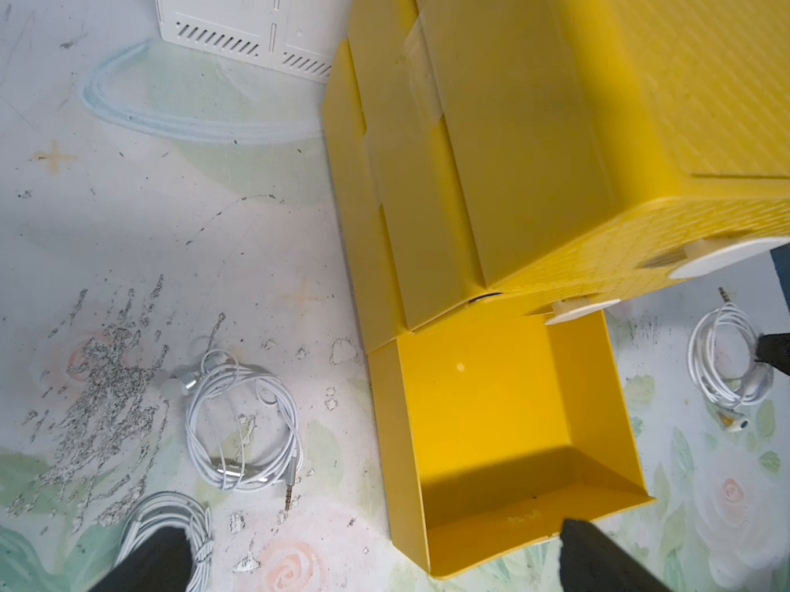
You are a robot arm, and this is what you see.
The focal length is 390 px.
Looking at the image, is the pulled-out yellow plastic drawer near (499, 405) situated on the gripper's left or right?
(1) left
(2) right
2
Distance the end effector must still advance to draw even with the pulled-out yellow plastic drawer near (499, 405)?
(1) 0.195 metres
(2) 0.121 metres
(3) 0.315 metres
1
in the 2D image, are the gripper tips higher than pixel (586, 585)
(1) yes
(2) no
1
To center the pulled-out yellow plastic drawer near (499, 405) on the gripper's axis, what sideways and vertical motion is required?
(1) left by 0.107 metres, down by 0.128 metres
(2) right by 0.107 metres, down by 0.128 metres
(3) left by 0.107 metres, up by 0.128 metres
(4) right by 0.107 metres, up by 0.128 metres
2
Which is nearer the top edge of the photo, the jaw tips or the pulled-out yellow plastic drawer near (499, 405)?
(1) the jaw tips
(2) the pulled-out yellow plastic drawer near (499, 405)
2
